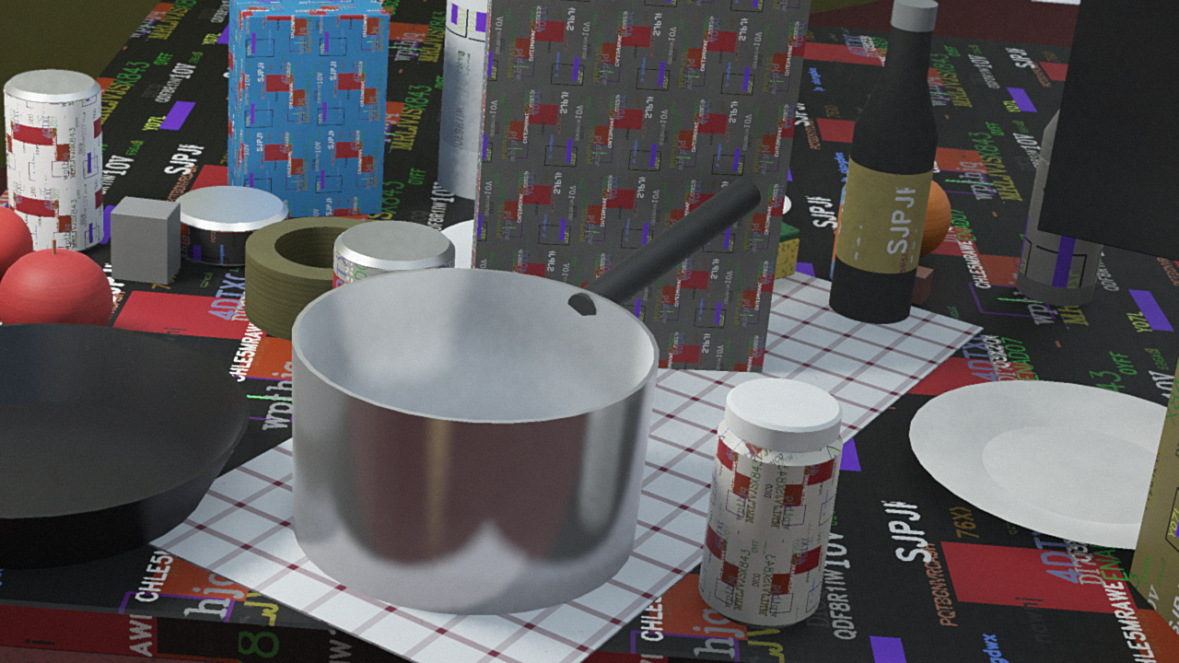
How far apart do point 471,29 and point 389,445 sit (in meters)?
0.621

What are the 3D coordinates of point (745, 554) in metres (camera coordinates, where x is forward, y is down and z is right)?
(1.035, 0.116, 0.081)

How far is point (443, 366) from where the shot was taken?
119.3 centimetres

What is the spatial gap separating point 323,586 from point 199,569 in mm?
68

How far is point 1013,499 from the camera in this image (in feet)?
3.930

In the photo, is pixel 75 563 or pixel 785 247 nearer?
pixel 75 563

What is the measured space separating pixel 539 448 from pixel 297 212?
58.6cm

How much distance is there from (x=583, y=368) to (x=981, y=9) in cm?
461.1

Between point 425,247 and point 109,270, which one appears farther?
point 109,270

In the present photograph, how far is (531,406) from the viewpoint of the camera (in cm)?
119.9

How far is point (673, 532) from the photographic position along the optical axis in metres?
1.140

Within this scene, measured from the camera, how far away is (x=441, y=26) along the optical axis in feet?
6.768

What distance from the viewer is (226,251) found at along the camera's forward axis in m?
1.428

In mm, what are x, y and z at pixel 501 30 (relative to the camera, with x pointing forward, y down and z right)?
(1234, -187, -55)

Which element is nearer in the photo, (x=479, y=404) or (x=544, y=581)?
(x=544, y=581)

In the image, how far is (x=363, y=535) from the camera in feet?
3.405

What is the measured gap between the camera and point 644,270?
118.5cm
